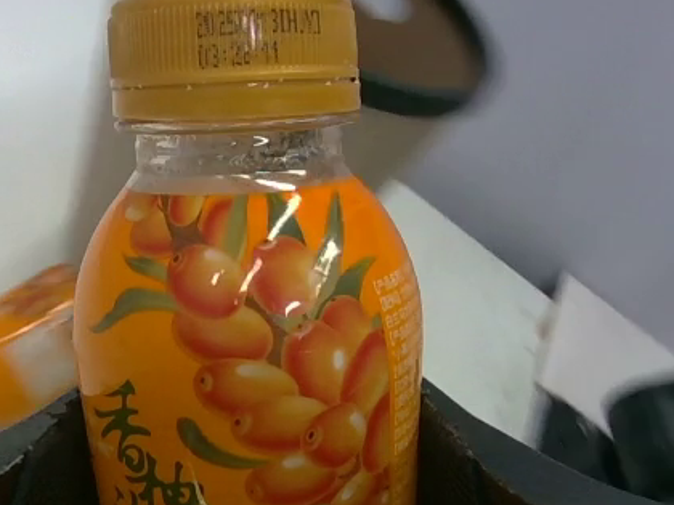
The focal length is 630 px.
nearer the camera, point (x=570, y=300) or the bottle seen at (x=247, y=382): bottle seen at (x=247, y=382)
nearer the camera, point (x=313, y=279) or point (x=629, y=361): point (x=313, y=279)
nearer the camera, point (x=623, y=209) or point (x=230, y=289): point (x=230, y=289)
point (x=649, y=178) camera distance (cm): 65
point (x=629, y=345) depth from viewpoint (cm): 71
